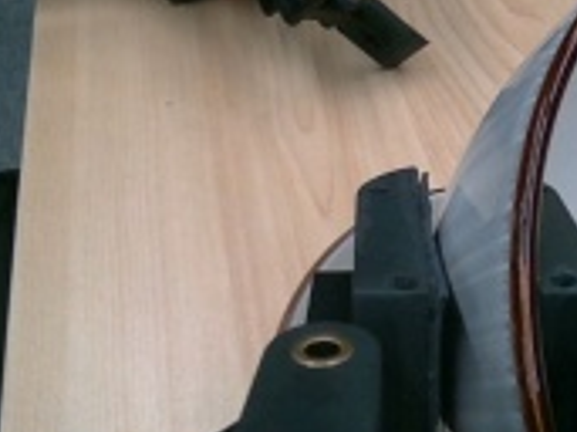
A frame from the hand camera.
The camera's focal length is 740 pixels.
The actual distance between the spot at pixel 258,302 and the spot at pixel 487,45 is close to 0.178 m.
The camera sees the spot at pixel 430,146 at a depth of 0.321 m.
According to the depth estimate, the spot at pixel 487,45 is 0.357 m from the camera.
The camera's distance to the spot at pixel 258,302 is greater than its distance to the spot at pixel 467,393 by 0.201 m.
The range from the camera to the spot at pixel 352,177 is 0.315 m.
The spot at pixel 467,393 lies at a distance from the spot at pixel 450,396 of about 0.005 m.
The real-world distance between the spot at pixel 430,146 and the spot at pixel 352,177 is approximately 0.038 m.
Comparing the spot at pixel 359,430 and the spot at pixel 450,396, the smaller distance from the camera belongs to the spot at pixel 359,430.
